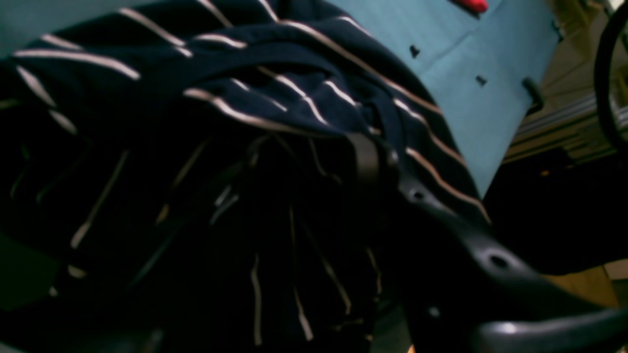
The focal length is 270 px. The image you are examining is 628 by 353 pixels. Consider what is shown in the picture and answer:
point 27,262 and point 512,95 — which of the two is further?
point 512,95

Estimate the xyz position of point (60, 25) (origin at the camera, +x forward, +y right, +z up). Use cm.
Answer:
(15.3, -15.3, 9.1)

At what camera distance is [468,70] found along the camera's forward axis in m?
0.416

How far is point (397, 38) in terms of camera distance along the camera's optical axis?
339mm

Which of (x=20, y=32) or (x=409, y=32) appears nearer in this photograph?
(x=20, y=32)

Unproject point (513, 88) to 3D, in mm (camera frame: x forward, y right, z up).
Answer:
(478, 351, 165)

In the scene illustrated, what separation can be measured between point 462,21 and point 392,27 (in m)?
0.200

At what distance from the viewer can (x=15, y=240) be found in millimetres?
117

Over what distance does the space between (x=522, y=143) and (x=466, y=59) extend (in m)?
0.403

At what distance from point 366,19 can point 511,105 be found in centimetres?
31.3

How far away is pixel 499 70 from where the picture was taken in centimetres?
47.1

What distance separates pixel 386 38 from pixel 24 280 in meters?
0.372

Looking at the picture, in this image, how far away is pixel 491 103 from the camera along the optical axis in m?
0.422

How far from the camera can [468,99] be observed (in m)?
0.392

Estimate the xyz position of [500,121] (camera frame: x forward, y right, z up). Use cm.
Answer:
(42.1, 28.7, 9.2)

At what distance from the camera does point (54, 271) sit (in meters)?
0.115

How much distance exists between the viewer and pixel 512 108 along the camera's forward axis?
45.4cm

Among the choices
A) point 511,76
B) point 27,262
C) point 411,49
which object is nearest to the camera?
point 27,262

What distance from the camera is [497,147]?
396 millimetres

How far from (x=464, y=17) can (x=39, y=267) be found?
60.2cm

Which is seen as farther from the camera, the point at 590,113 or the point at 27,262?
the point at 590,113

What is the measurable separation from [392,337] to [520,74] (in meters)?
0.555

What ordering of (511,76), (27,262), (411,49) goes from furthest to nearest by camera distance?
(511,76) > (411,49) > (27,262)
